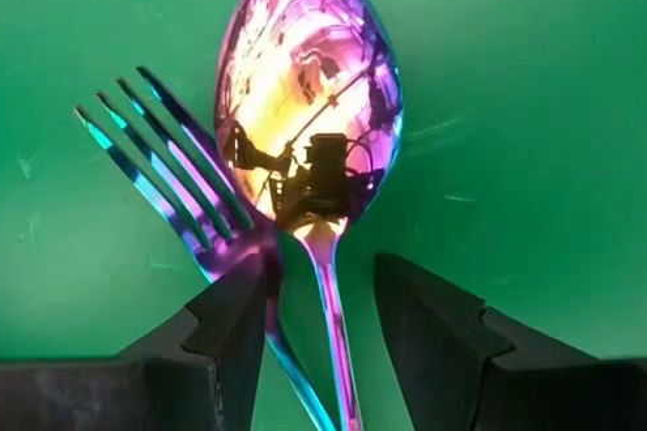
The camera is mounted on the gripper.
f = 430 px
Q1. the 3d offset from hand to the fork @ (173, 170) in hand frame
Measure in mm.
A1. 38 millimetres left, 25 millimetres up and 11 millimetres forward

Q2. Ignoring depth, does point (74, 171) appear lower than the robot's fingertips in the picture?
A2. no

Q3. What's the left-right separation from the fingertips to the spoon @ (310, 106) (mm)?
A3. 4 millimetres left

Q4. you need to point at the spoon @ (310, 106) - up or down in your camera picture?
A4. up

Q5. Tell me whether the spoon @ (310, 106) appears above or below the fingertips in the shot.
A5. above

